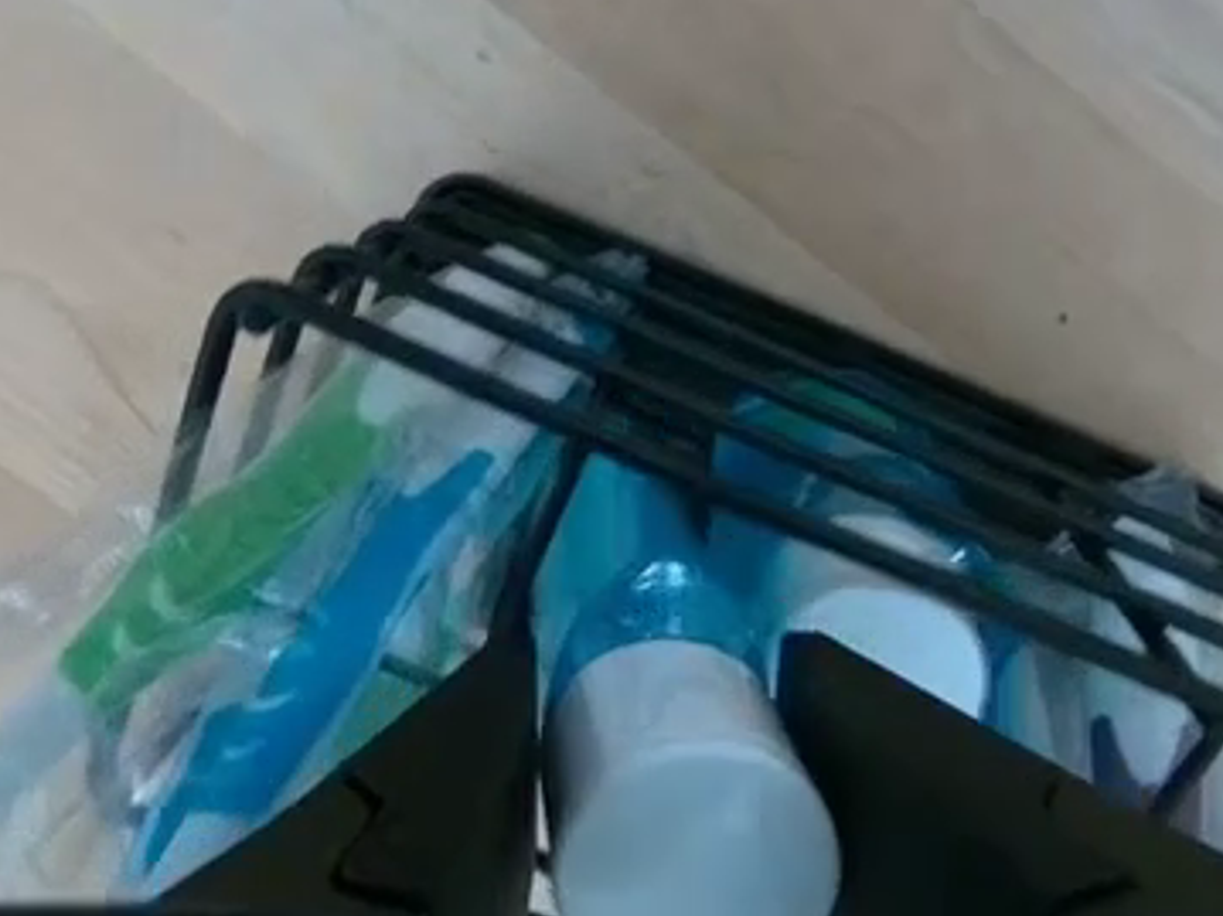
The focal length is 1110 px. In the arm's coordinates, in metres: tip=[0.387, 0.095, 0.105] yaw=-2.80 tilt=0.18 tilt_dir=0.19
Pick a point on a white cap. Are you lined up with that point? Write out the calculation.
White cap: pixel (693, 825)
Spot straight below the gripper: (652, 669)
Offset right in the image ~ 0.005 m
Offset up in the image ~ 0.003 m
Image right, in the arm's axes = (cos(yaw), sin(yaw)) = (cos(-2.80), sin(-2.80)) = (-0.942, -0.335)
Image up, in the arm's axes = (-sin(yaw), cos(yaw)) = (0.335, -0.942)
Move = offset right * image right + offset up * image up = 0.005 * (-0.942, -0.335) + 0.003 * (0.335, -0.942) = (-0.004, -0.005) m
Target = tip + move = (0.387, 0.095) + (-0.004, -0.005) = (0.383, 0.090) m
Length of the move = sqrt((-0.004)**2 + (-0.005)**2) = 0.006 m
Lined up (within 0.02 m)? 0.006 < 0.02, so yes
